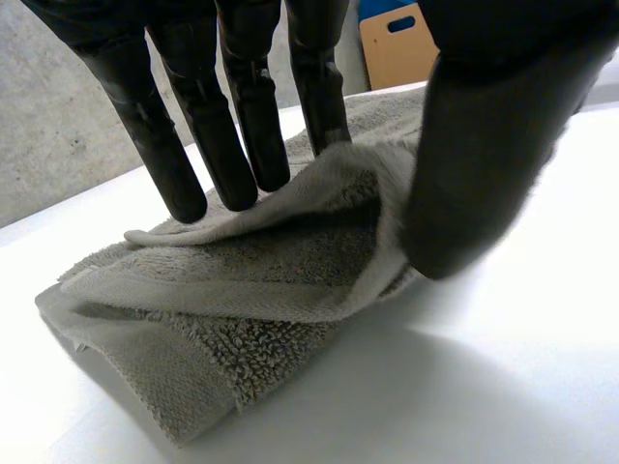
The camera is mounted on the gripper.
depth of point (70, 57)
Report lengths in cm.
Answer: Around 60.7 centimetres.
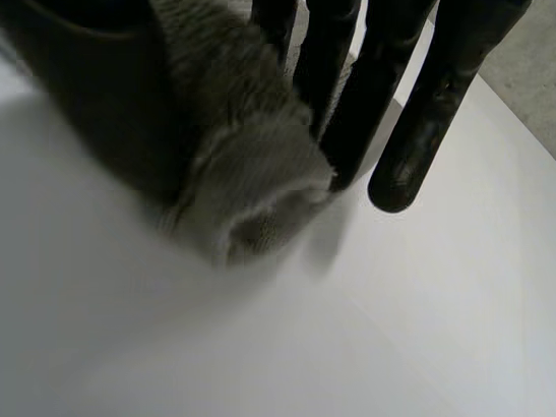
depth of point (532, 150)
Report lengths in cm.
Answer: Around 51.5 centimetres.
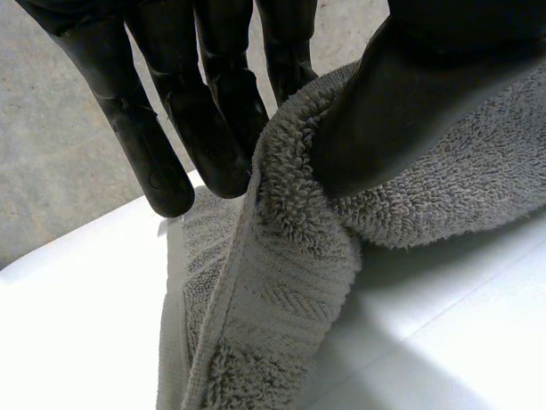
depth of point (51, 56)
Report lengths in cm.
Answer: Around 52.1 centimetres.
